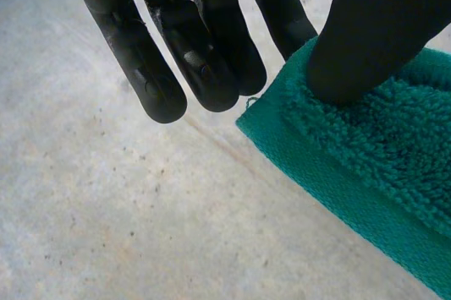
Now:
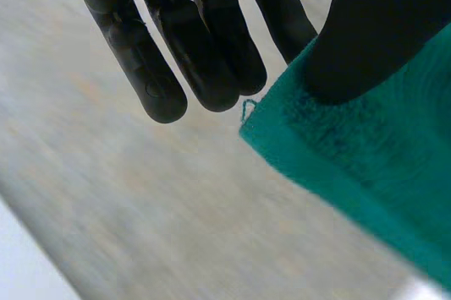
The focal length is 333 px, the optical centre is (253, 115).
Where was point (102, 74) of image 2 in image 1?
out of view
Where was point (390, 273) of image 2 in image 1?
out of view
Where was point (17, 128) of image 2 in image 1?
out of view
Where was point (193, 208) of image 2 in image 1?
out of view
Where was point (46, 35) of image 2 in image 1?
[115, 264]
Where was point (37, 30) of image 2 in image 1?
[108, 259]
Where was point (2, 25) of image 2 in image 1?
[76, 255]
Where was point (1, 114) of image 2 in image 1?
out of view
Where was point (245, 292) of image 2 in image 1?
out of view
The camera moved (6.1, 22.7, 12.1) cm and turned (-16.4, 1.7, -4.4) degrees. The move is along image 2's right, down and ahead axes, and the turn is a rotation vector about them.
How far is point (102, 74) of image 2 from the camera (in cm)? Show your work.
Same point in image 1: out of view, so can't triangulate
Estimated depth ≈ 57.8 cm
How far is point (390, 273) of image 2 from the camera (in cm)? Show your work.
Same point in image 1: out of view, so can't triangulate
Estimated depth ≈ 48.7 cm
